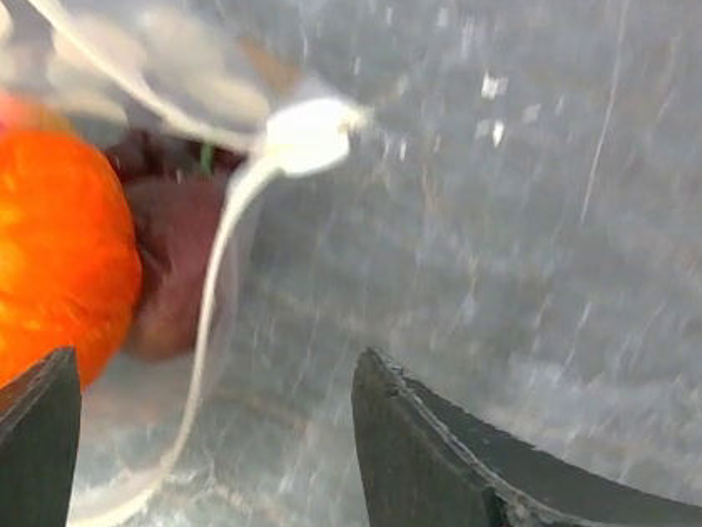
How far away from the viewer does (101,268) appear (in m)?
0.200

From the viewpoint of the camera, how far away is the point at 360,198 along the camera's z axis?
1.099ft

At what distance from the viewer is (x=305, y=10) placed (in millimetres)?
378

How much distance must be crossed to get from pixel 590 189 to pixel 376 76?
0.364 feet

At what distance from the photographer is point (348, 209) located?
13.13 inches

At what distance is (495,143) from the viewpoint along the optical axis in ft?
1.121

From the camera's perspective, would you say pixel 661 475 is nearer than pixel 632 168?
Yes

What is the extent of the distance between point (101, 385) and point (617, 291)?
0.220 m

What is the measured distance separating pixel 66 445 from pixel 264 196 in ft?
0.737

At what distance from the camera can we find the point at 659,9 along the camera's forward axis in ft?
1.191

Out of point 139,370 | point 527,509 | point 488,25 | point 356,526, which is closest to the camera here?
point 527,509

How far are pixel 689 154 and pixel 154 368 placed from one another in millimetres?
246

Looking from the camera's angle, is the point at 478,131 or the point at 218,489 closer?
the point at 218,489

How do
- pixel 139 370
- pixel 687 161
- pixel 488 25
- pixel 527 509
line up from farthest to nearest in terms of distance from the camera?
pixel 488 25, pixel 687 161, pixel 139 370, pixel 527 509

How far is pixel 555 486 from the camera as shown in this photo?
8.3cm

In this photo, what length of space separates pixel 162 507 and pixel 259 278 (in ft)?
0.350

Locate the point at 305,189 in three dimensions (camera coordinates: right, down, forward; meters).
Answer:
(-0.023, -0.034, 0.339)

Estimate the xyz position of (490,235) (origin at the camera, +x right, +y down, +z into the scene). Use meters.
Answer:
(0.058, -0.012, 0.325)

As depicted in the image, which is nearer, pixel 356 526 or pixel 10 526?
pixel 10 526

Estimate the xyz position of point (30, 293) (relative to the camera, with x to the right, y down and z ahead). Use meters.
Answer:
(-0.087, 0.008, 0.186)

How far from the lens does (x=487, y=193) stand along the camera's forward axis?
13.10 inches

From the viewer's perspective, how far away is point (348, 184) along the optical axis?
1.110 feet

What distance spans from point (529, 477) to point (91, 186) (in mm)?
155
